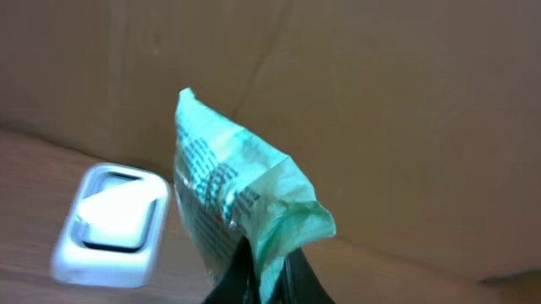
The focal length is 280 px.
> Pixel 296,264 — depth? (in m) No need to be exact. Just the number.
0.07
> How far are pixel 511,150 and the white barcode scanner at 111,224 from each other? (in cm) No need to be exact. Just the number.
47
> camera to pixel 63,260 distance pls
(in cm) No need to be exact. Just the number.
28
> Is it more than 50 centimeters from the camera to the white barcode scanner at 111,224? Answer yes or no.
No
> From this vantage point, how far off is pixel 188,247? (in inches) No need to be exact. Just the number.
15
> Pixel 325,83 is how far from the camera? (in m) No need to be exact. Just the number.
0.28
